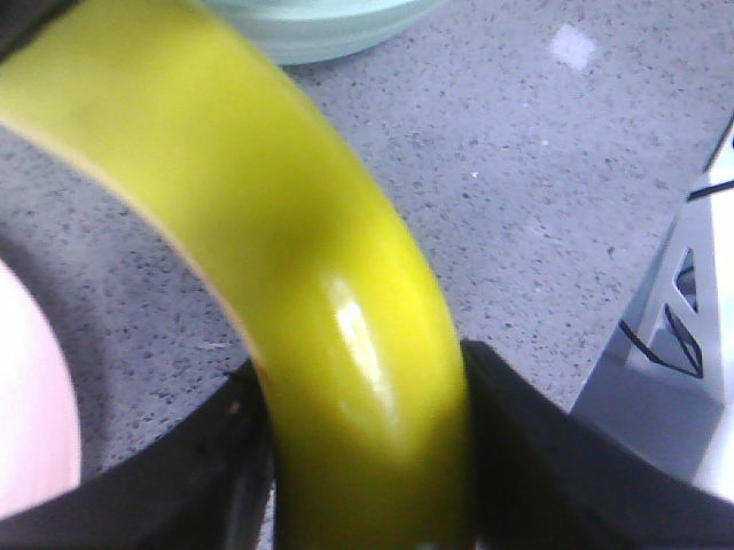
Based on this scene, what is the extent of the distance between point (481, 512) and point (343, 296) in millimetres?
47

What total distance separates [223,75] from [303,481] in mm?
62

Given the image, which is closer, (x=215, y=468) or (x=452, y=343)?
(x=215, y=468)

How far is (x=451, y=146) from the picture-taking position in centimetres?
25.7

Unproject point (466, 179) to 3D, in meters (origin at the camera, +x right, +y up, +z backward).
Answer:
(0.045, 0.033, -0.256)

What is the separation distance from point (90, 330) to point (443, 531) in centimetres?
17.6

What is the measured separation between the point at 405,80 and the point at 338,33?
96 mm

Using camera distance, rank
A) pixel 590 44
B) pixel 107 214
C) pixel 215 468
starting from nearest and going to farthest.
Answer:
pixel 215 468
pixel 107 214
pixel 590 44

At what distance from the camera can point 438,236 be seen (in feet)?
0.82

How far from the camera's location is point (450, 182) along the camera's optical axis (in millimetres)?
254

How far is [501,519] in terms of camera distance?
8.7cm

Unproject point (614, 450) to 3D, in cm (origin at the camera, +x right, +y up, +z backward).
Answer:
(3.2, -2.6, -7.4)

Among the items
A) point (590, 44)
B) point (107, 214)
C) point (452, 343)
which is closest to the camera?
point (452, 343)

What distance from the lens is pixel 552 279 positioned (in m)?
0.26

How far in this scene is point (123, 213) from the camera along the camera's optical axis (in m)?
0.23

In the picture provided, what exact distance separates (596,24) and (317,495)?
0.27 meters

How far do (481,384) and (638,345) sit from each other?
0.54 m

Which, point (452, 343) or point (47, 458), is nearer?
point (452, 343)

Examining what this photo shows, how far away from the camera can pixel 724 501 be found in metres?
0.06

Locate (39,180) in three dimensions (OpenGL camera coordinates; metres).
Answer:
(-0.127, 0.028, -0.220)

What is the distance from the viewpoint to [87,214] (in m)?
0.22

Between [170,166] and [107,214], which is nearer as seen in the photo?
[170,166]

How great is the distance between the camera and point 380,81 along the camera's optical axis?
254mm
